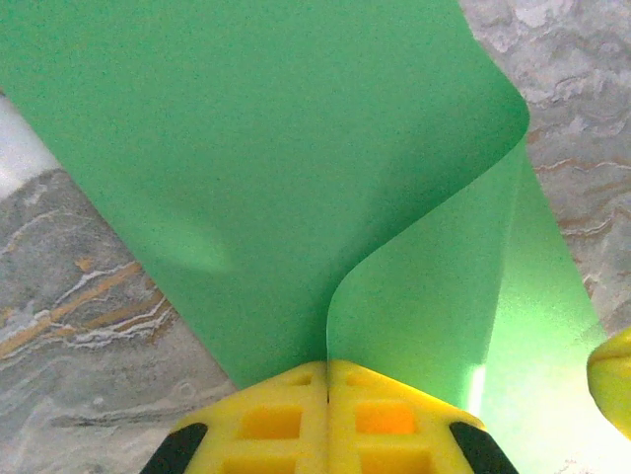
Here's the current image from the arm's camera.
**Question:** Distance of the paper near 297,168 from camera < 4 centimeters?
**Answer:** No

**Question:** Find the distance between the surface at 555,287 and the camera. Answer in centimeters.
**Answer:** 11.7 centimeters

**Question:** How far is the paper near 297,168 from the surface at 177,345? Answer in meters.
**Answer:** 0.047 meters

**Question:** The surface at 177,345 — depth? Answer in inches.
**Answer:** 3.3 inches

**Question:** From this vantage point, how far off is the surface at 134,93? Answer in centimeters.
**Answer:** 7.5 centimeters

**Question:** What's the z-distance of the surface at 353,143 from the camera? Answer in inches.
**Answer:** 3.6 inches

